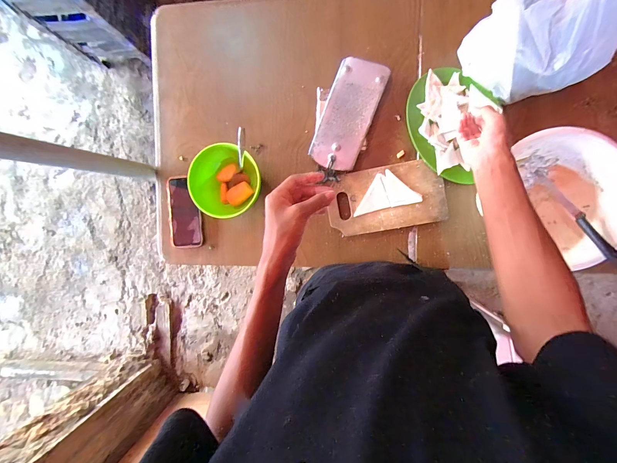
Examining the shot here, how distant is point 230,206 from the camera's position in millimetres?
656

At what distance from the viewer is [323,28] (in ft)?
2.039

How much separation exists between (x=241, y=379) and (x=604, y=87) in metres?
0.836

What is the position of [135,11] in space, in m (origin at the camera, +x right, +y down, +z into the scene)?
(-0.735, -0.934, 1.192)

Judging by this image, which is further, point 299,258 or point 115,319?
point 115,319

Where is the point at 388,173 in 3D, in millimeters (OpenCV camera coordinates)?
(173, -124, 605)

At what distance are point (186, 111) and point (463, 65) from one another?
61.1cm

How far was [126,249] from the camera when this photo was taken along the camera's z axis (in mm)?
1472

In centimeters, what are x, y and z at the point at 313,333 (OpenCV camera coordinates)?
(0.6, 11.9, 32.7)

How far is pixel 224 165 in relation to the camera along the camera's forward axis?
634 mm

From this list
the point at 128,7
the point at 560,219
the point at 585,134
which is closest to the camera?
the point at 585,134

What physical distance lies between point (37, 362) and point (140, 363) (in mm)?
612

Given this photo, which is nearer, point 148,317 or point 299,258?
point 299,258

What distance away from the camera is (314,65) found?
627 mm

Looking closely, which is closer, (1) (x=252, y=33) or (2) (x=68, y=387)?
(1) (x=252, y=33)

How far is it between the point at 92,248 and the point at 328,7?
1.565 m

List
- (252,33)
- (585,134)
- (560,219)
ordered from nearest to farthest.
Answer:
1. (585,134)
2. (560,219)
3. (252,33)

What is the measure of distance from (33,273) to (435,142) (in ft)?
6.603

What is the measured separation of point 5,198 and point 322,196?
2.017 meters

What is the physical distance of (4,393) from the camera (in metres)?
1.427

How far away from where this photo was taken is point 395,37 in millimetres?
599

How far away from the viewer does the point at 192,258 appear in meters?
0.677

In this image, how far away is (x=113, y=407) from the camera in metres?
1.131
